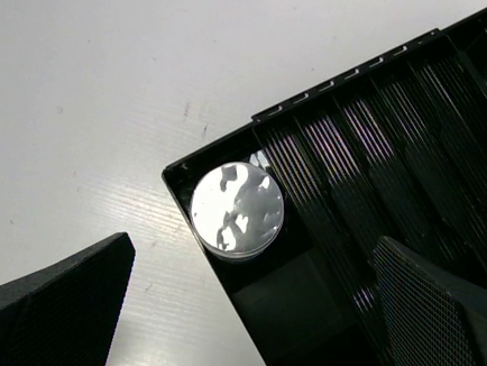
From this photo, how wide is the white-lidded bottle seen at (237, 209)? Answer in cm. 5.7 centimetres
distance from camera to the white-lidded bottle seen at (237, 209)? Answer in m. 0.266 metres
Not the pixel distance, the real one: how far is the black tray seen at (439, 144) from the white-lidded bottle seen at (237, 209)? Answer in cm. 26.1 centimetres
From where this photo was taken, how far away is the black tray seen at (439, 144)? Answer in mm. 437 millimetres
